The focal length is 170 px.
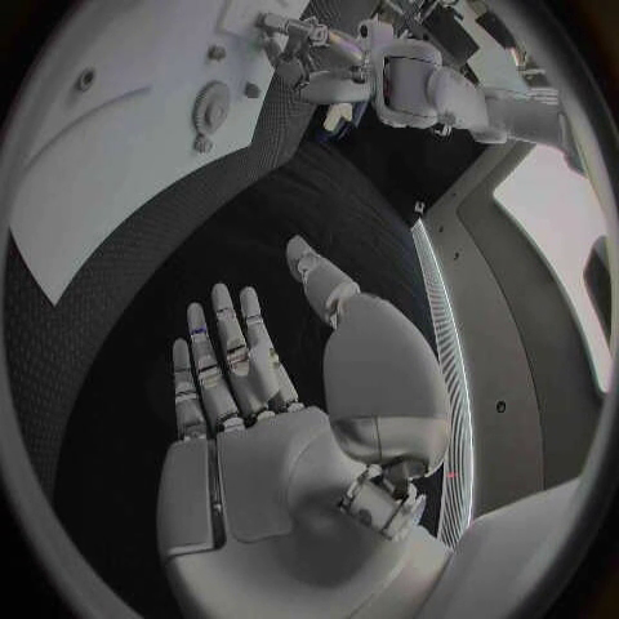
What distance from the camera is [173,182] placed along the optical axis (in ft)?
0.576

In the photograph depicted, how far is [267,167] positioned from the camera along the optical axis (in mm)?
487

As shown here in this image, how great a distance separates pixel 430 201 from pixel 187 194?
3457mm

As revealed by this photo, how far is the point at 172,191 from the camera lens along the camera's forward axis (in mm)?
185

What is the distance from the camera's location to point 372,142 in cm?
201.7

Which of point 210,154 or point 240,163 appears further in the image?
point 240,163

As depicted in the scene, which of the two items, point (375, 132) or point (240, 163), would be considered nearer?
point (240, 163)

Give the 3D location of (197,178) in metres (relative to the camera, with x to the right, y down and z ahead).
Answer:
(-0.179, -0.176, 0.225)

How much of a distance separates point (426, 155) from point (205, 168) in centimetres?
323.1

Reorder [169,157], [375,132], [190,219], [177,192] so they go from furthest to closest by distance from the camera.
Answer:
[375,132] > [190,219] > [177,192] > [169,157]

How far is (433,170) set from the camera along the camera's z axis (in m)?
2.026

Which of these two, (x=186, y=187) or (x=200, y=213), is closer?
(x=186, y=187)

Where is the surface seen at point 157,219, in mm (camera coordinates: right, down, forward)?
(-215, -105, 186)

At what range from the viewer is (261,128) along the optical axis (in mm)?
302

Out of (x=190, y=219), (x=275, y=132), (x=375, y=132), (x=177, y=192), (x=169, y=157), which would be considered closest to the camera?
(x=169, y=157)

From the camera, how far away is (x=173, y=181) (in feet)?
0.566

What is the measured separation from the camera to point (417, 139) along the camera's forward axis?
6.004 ft

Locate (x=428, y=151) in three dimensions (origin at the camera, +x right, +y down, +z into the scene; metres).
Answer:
(1.969, -2.009, 1.881)

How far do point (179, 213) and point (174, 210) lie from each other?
0.055ft

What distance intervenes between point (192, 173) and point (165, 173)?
6.4 cm

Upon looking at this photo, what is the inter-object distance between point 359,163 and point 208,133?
9.109 ft

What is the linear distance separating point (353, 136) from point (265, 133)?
2478 mm

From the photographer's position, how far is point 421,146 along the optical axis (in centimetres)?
187.2
